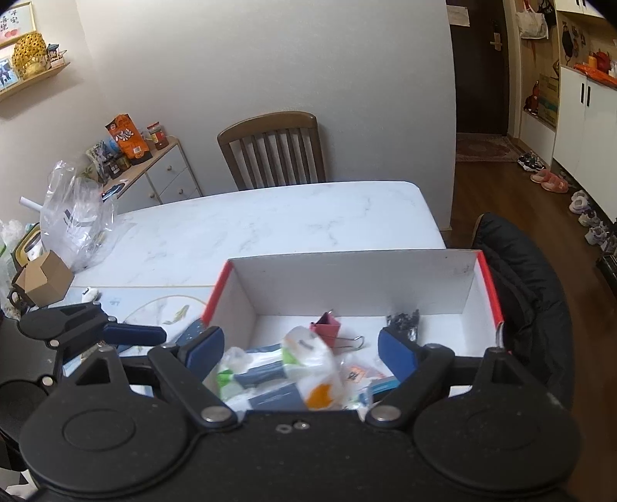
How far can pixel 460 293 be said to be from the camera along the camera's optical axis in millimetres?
292

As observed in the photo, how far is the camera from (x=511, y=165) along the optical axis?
6.101ft

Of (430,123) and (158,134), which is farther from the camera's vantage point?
(158,134)

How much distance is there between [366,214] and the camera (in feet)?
1.651

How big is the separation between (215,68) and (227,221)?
85.7 centimetres

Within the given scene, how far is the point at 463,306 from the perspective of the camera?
305mm

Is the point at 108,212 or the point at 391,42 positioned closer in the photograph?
the point at 108,212

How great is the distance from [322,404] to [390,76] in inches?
45.04

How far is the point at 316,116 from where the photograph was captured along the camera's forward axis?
1.088 m

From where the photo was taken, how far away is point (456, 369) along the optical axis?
0.258ft

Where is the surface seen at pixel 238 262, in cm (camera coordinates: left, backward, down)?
(7.4, -32.2, -0.3)

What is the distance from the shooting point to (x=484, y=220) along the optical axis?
410 millimetres

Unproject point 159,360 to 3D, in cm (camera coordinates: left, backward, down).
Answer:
(4.8, -8.3, 3.2)

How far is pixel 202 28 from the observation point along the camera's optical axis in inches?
32.67

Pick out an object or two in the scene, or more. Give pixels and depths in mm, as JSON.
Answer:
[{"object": "table", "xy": [270, 220], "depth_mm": 556}, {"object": "box", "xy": [347, 278], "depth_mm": 311}]

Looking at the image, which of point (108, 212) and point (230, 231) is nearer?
point (230, 231)

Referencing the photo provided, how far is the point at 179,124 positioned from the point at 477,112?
2588mm

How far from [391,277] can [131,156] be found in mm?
1302
